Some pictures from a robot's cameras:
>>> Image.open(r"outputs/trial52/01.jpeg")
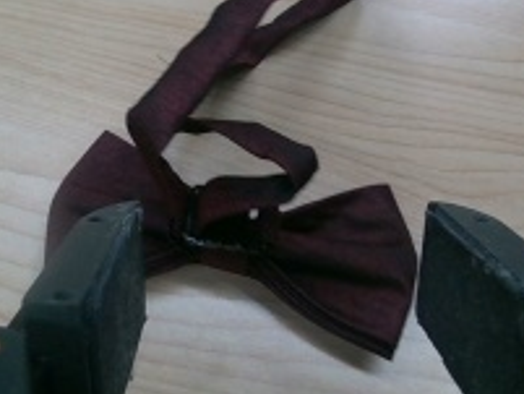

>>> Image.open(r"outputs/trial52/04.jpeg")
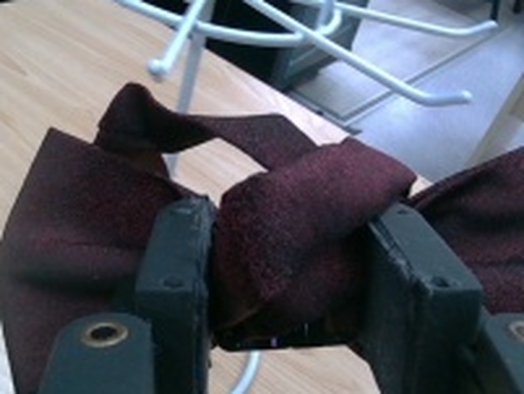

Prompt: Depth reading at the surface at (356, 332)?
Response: Around 10.0 cm.

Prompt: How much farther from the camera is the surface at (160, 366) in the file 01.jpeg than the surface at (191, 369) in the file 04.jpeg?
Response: 10.5 cm.

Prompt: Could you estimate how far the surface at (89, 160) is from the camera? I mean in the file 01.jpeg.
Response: Around 19.5 cm.

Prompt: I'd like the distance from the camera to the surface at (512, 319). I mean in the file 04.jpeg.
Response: Around 7.3 cm.

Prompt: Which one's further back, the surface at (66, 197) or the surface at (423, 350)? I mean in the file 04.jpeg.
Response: The surface at (66, 197).

